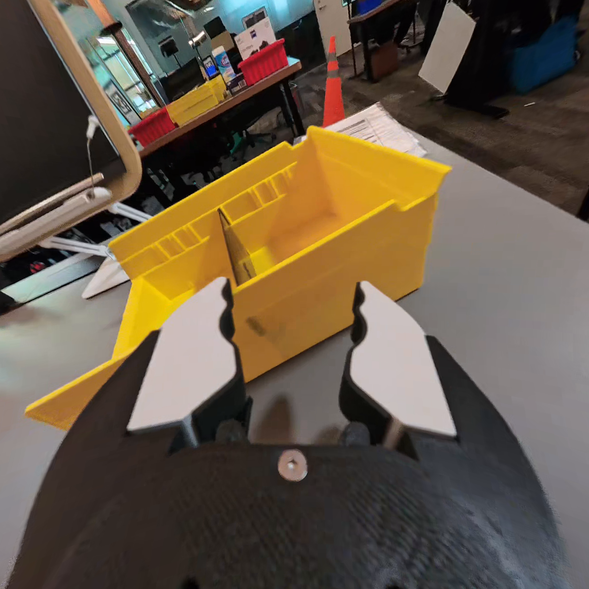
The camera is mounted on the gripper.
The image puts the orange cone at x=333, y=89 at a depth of 2.41 metres.
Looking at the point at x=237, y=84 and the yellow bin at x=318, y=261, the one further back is the point at x=237, y=84.
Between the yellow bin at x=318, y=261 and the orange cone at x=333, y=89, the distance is 3.03 metres.
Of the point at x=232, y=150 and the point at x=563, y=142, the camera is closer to the point at x=563, y=142.
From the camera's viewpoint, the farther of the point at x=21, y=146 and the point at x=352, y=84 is the point at x=352, y=84.
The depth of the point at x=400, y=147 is 0.39 metres.
